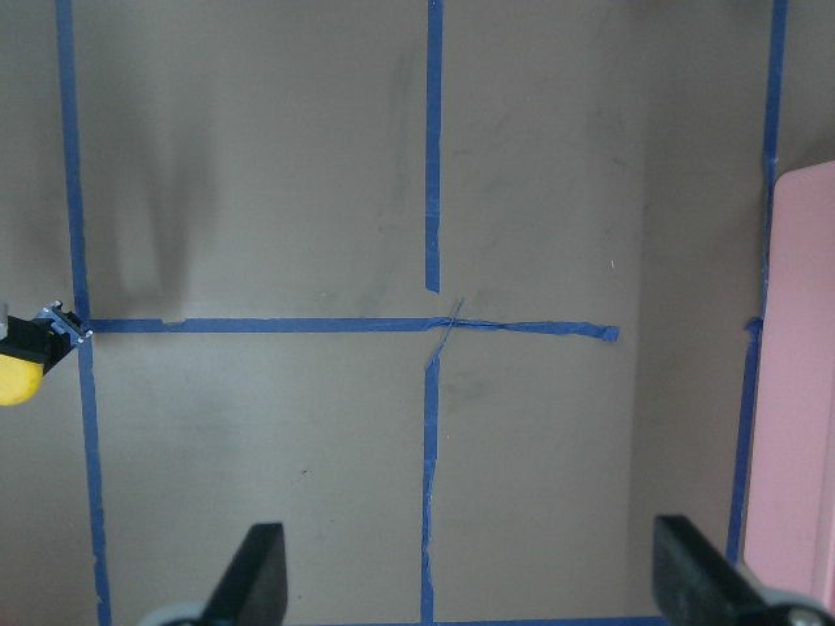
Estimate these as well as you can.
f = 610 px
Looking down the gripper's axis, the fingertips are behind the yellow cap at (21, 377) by 0.181 meters.
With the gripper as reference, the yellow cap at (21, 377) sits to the left.
